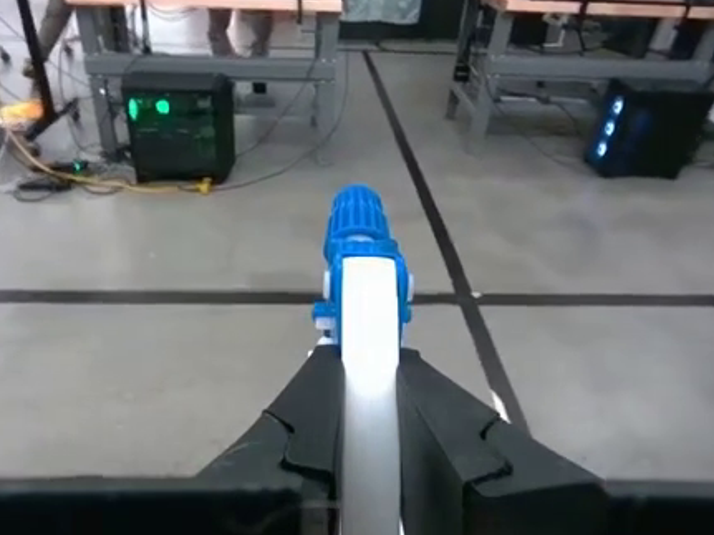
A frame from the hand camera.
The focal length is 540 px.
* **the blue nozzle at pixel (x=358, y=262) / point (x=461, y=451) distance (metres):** 0.05
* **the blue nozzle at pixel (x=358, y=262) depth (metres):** 0.11
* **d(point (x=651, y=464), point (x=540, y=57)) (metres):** 2.31
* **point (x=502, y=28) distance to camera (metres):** 2.98
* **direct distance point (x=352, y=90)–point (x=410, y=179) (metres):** 1.52
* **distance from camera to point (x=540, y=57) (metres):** 3.11
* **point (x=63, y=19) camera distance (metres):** 2.80
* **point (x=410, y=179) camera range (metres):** 3.04
